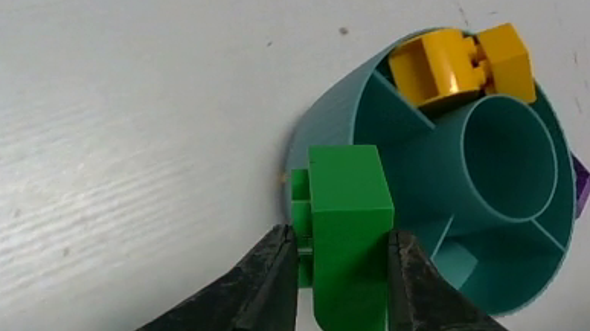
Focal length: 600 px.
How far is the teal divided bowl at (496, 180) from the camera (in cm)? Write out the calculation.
Actual size ≈ 15.2 cm
Edge pixels: (339, 81), (569, 238)
Size in pixels = √((569 - 339)² + (238 - 81)²) = 278 px
Distance from the camera = focal length · actual size / size in pixels = 600 · 15.2 / 278 = 32.8 cm
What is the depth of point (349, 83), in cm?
29.4
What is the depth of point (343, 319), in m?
0.16
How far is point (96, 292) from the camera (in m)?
0.28
